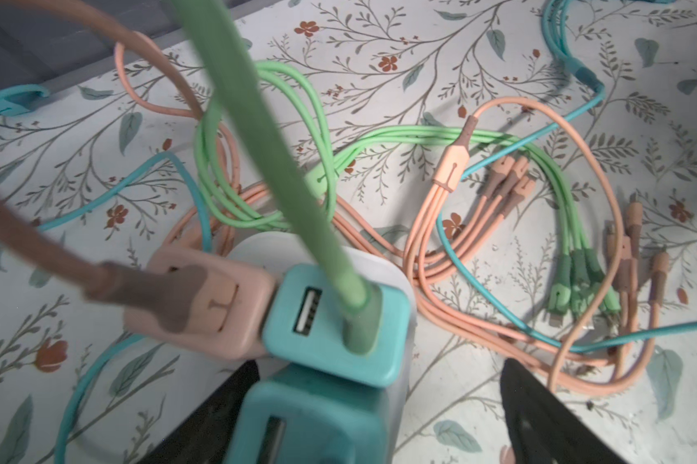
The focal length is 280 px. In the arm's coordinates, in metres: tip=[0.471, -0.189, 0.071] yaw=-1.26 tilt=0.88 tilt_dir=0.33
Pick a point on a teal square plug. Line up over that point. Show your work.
Teal square plug: pixel (295, 312)
Going straight down, the gripper lands at: (377, 377)
Offset right in the picture ~ -0.023 m
Offset up in the picture ~ 0.017 m
Picture right, in the arm's axes = (cos(yaw), sin(yaw)) = (cos(-1.26), sin(-1.26)) = (0.306, -0.952)
Picture up, in the arm's axes = (-sin(yaw), cos(yaw)) = (0.952, 0.306)
Move = offset right * picture right + offset up * picture up = -0.023 * (0.306, -0.952) + 0.017 * (0.952, 0.306) = (0.009, 0.027) m
Goal = tip + move = (0.471, -0.189) + (0.009, 0.027) = (0.480, -0.162) m
Length of the move = sqrt(0.009**2 + 0.027**2) = 0.028 m
Lined up to begin with (within 0.02 m)? 0.028 >= 0.02, so no
